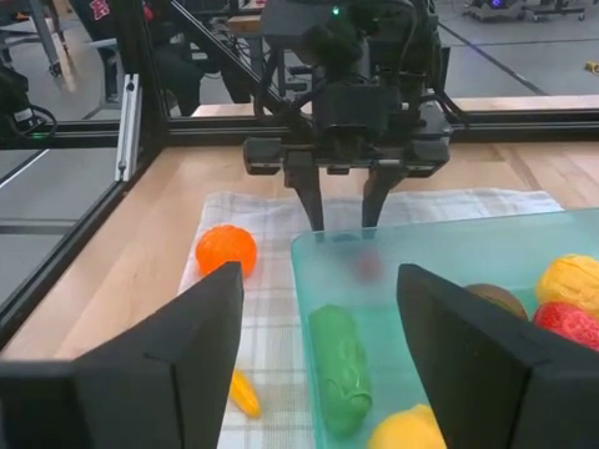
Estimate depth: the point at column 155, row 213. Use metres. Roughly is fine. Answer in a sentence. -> The range from the camera to the point at column 155, row 213 is 0.45 metres.
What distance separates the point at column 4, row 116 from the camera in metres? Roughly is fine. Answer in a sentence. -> In this image, the depth of the point at column 4, row 116 is roughly 0.60 metres.
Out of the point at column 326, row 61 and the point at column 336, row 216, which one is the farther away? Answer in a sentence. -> In this photo, of the point at column 326, row 61 and the point at column 336, row 216, the more distant one is the point at column 336, row 216.
